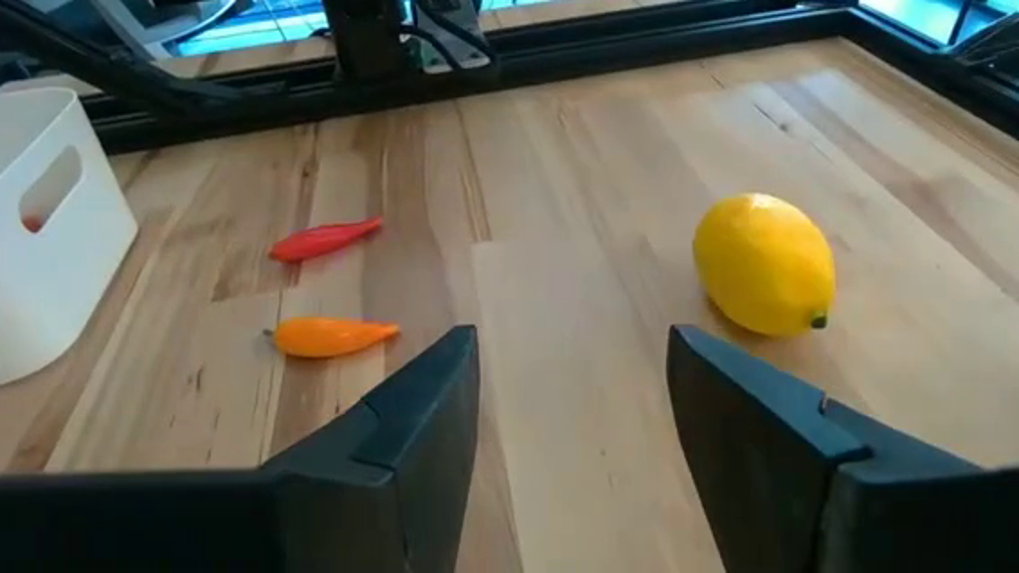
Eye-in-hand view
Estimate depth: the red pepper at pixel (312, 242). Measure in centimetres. ~30.3 centimetres
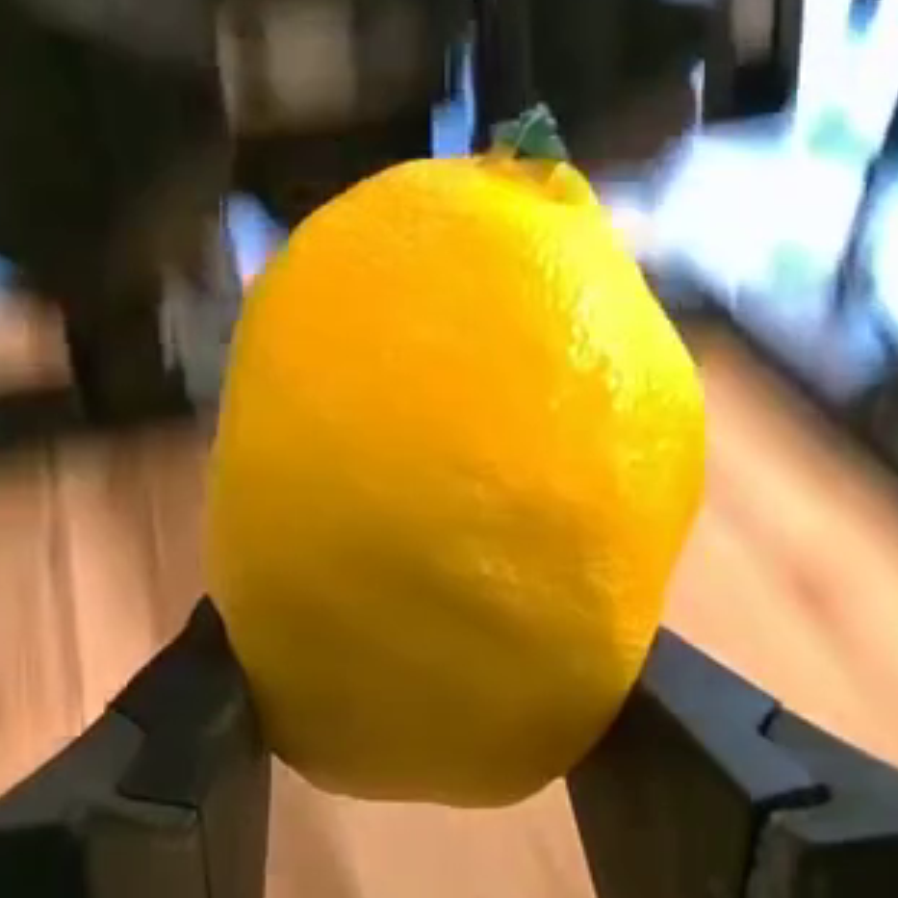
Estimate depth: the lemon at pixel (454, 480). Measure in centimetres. ~7.4 centimetres
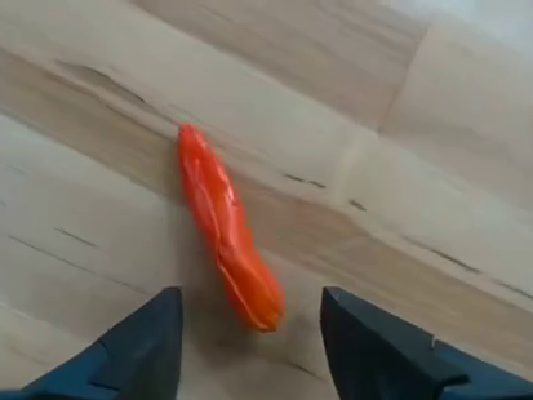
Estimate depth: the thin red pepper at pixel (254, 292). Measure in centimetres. ~10.6 centimetres
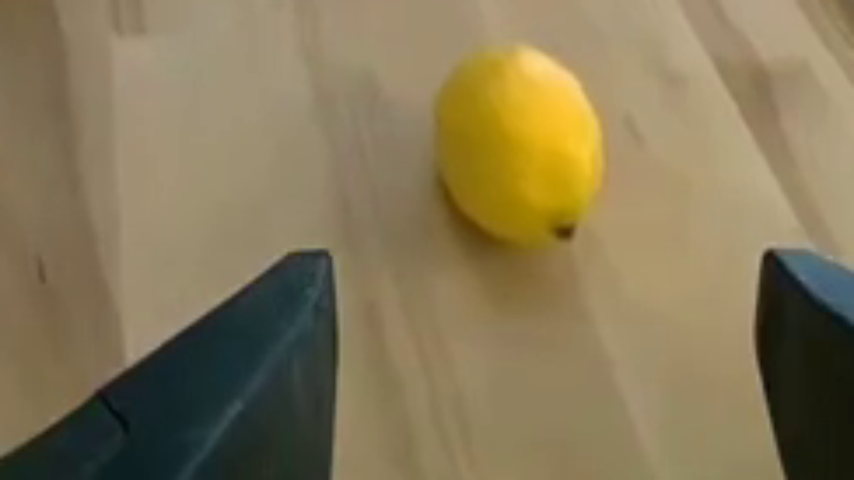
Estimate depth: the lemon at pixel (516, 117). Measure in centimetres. ~33.4 centimetres
